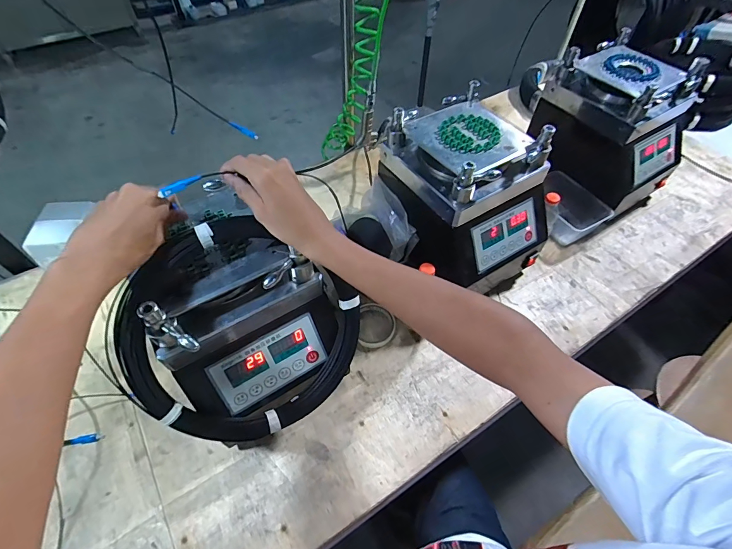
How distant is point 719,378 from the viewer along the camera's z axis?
2.613 ft

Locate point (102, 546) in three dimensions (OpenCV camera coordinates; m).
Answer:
(-0.360, 0.372, 0.504)

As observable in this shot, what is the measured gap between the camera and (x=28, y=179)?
6.061 feet

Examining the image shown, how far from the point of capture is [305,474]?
1.850 ft

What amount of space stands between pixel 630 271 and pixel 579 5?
95.8 centimetres

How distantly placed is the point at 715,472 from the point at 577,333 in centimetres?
53.2

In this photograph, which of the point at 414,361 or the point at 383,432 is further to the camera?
the point at 414,361

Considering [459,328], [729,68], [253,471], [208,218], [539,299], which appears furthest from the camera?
[729,68]

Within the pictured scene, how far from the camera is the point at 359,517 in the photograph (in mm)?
539

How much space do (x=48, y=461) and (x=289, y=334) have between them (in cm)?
29.3

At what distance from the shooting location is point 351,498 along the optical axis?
0.549m

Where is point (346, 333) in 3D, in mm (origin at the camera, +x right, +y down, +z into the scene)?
(-29, 86, 534)

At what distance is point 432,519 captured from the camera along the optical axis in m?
0.614

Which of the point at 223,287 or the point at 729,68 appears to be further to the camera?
the point at 729,68

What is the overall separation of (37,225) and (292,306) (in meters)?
0.612

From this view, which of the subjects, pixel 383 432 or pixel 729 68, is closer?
pixel 383 432

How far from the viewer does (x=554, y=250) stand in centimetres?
82.6

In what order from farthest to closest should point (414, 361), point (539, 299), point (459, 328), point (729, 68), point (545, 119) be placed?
point (729, 68) → point (545, 119) → point (539, 299) → point (414, 361) → point (459, 328)

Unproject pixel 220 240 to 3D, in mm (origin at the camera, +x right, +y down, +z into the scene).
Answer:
(-188, -44, 475)

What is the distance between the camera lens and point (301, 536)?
1.700ft

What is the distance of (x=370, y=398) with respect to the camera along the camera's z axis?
63.4 cm

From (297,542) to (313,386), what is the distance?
0.213 metres

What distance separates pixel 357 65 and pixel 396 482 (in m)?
0.863
